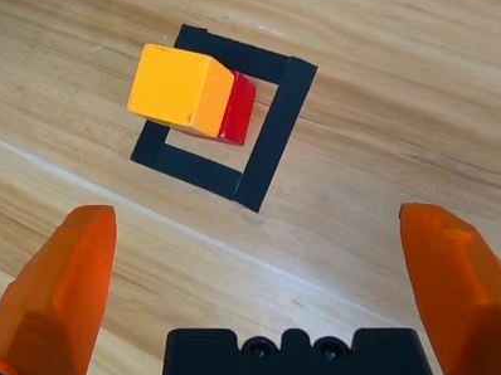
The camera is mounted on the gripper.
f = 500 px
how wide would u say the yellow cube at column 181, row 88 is 5.2 centimeters
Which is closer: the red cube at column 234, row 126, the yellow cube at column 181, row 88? The yellow cube
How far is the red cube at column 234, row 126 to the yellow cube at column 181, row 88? 5.8 centimeters
